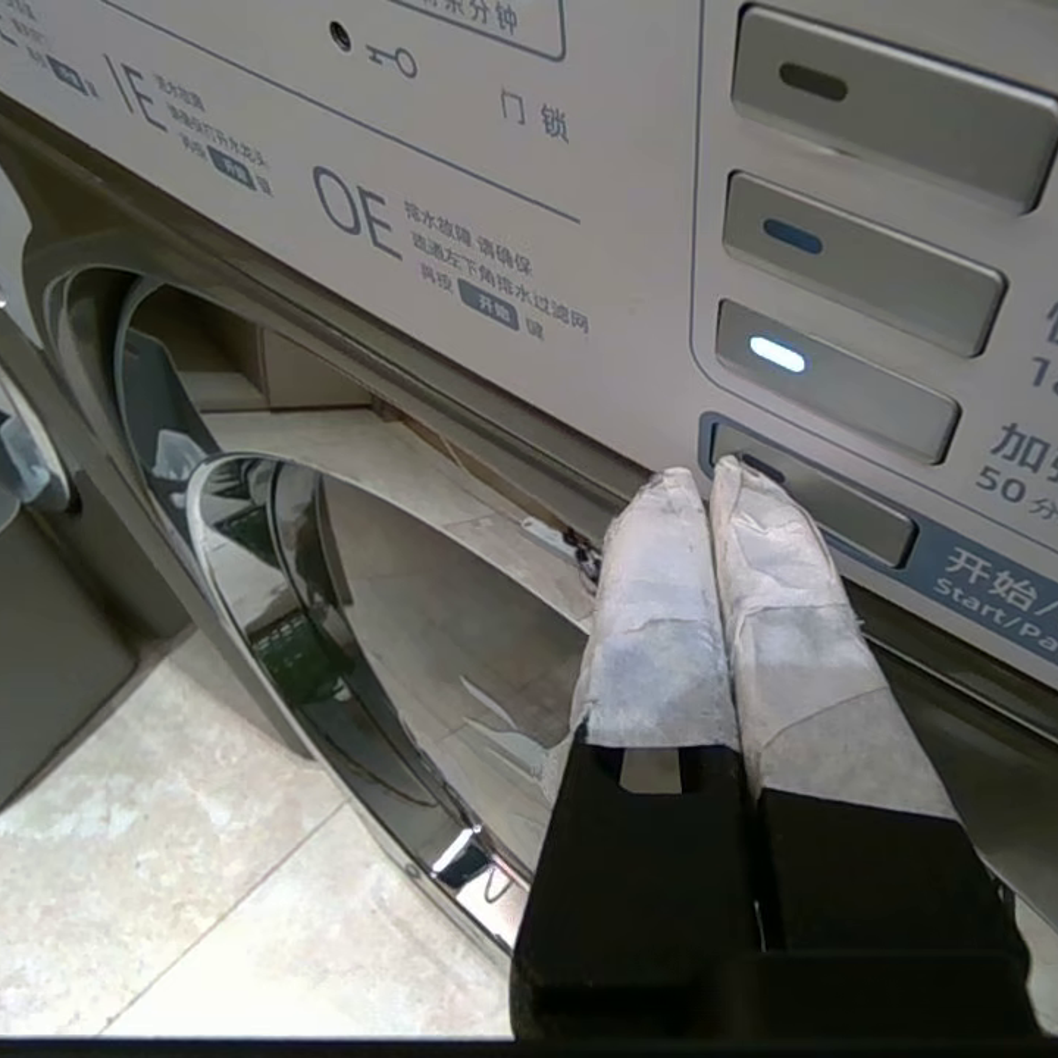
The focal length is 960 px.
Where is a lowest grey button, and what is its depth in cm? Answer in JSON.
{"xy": [839, 254], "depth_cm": 10.6}
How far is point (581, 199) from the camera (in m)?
0.13
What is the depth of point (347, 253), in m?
0.17
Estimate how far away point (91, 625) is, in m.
1.02
